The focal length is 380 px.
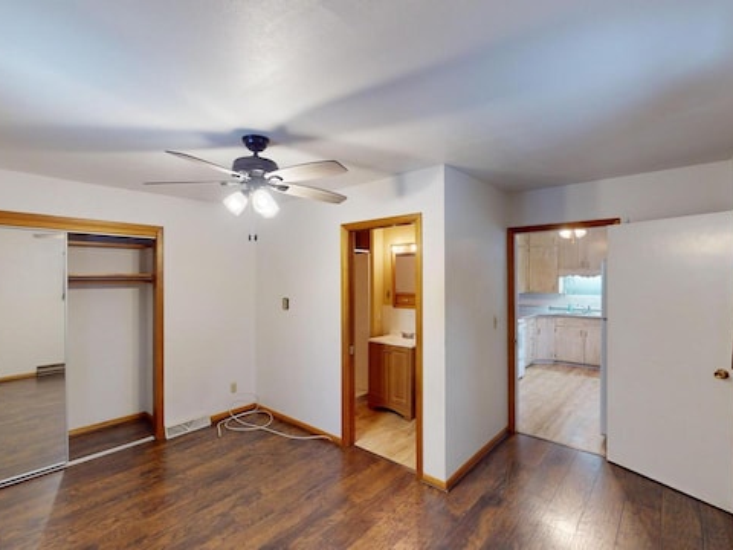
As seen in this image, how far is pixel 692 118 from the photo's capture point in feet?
6.86

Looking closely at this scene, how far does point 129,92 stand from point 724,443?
4092 mm

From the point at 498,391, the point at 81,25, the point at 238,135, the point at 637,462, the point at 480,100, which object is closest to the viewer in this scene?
the point at 81,25

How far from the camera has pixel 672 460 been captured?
2894 millimetres

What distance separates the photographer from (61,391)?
3.09 m

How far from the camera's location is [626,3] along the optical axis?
3.95 feet

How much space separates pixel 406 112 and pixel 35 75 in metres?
1.60

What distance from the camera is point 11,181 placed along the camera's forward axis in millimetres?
2738

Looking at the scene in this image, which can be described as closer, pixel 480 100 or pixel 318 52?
pixel 318 52

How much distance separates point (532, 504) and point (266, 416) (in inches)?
106

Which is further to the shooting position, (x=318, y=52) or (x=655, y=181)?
(x=655, y=181)

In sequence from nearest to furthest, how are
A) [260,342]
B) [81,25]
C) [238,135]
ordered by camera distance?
[81,25] → [238,135] → [260,342]

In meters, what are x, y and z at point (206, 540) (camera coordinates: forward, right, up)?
(2.22, -0.96, -1.58)

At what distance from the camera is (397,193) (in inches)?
121

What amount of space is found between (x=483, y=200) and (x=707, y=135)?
4.68 ft

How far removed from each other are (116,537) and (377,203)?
287 cm

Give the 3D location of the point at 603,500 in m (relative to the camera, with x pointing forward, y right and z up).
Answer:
(2.74, 1.64, -1.56)

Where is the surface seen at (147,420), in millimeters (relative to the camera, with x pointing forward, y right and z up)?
(3858, -2297, -1522)

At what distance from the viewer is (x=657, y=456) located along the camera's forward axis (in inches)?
117

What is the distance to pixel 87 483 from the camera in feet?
9.03

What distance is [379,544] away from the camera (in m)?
2.24

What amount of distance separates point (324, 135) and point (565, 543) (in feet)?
9.05

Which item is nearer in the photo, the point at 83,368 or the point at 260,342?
the point at 83,368
